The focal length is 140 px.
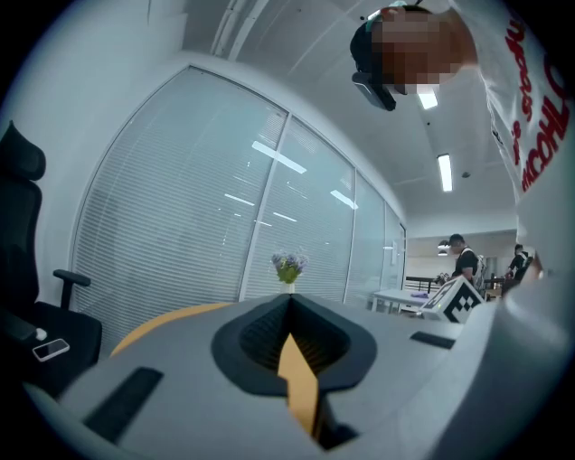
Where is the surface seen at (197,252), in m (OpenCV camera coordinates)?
(-0.486, 0.123, 0.656)

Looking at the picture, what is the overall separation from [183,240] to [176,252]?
0.231ft

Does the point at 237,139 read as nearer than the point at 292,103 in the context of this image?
Yes

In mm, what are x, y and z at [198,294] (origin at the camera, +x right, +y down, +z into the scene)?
(-488, 353, 631)

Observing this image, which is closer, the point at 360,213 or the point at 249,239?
the point at 249,239

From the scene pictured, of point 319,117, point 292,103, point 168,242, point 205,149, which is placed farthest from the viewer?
point 319,117

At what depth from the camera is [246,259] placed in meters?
0.797

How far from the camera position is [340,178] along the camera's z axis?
54.85 inches

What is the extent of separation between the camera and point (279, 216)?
3.088 feet

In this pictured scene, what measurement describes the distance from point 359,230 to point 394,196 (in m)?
2.053

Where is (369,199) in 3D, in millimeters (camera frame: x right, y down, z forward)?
(1179, -443, 1765)

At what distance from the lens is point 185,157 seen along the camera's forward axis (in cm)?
63.4

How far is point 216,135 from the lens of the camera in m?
0.733

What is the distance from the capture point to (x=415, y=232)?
2970 mm

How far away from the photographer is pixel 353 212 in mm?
1480

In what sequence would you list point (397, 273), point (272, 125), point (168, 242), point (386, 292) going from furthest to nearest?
point (397, 273) > point (386, 292) > point (272, 125) > point (168, 242)

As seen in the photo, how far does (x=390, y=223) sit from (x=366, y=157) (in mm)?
1295

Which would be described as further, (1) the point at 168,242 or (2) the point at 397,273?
(2) the point at 397,273

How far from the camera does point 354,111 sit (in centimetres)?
164.3

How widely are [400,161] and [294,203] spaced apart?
9.600ft

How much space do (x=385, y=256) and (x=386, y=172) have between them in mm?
1809

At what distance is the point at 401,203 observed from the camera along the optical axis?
9.487 feet

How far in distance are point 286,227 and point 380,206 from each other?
74.43 inches
